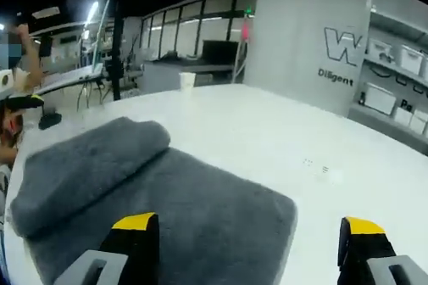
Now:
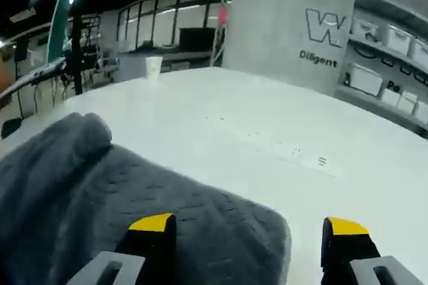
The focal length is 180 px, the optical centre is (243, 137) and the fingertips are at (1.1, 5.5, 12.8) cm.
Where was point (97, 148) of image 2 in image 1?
[160, 149]
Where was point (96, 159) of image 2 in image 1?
[157, 158]
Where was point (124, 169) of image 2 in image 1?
[184, 166]
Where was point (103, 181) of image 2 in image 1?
[169, 174]
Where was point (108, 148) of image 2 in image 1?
[166, 150]
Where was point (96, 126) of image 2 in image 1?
[159, 133]
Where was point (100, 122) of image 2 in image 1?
[162, 130]
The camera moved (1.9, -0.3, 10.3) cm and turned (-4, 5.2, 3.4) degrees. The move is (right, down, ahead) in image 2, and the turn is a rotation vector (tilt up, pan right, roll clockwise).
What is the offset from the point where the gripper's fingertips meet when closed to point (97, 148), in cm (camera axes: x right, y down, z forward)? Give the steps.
In image 1: (160, 149)
Lens distortion: too large to triangulate
Depth ≈ 18.1 cm
Right of the camera ≈ -19.5 cm
Down from the camera ≈ 1.4 cm
Offset = (right, down, depth) − fingertips = (-19.5, 1.4, 18.1) − (1.1, 5.5, 12.8) = (-20.6, -4.1, 5.3) cm
Between the fingers? no
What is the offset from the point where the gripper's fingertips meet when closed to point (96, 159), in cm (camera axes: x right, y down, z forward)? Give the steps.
In image 1: (157, 158)
Lens distortion: too large to triangulate
Depth ≈ 18.0 cm
Right of the camera ≈ -19.9 cm
Down from the camera ≈ 2.9 cm
Offset = (right, down, depth) − fingertips = (-19.9, 2.9, 18.0) − (1.1, 5.5, 12.8) = (-21.0, -2.6, 5.2) cm
Between the fingers? no
